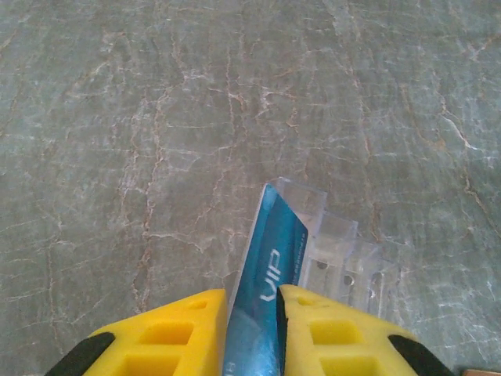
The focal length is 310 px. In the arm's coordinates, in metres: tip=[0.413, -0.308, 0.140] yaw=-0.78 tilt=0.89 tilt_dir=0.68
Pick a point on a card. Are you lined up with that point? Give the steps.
Card: pixel (265, 282)
Spot straight below the gripper: (246, 306)
Gap right in the picture ≈ 0.009 m
Gap up in the picture ≈ 0.009 m
Picture right, in the arm's axes = (cos(yaw), sin(yaw)) = (cos(-0.78), sin(-0.78)) = (0.711, -0.703)
Picture up, in the arm's axes = (-sin(yaw), cos(yaw)) = (0.703, 0.711)
Move = gap right * picture right + gap up * picture up = 0.009 * (0.711, -0.703) + 0.009 * (0.703, 0.711) = (0.013, 0.000) m
Target = tip + move = (0.413, -0.308) + (0.013, 0.000) = (0.426, -0.308) m
Distance to move = sqrt(0.013^2 + 0.000^2) = 0.013 m
Lined up (within 0.02 m)? 0.013 < 0.02, so yes
